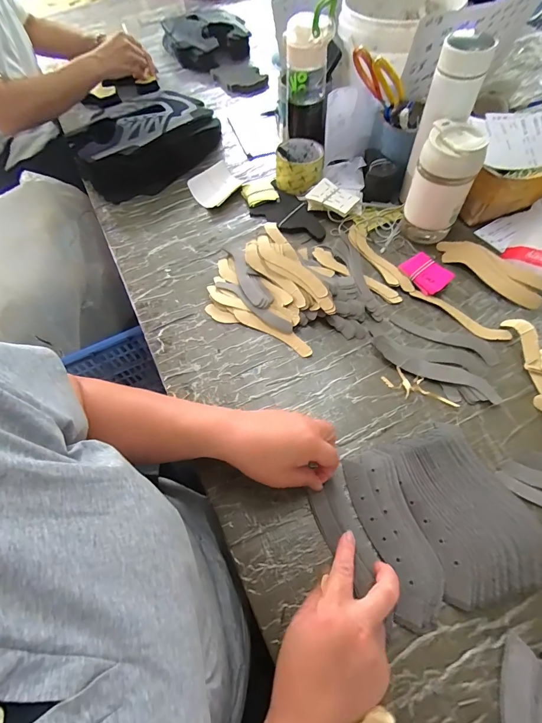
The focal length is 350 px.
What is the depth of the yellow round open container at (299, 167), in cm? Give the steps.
Edge pixels: (299, 138), (299, 196)
Actual size: about 10.9 cm
Size in pixels = 196 - 138 = 58 px
Depth = focal length * actual size / size in pixels = 350 * 10.9 / 58 = 65.8 cm
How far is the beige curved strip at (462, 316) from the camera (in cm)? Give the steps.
Edge pixels: (408, 294), (509, 340)
Actual size: about 16.3 cm
Size in pixels = sqrt((509 - 408)^2 + (340 - 294)^2) = 111 px
Depth = focal length * actual size / size in pixels = 350 * 16.3 / 111 = 51.4 cm
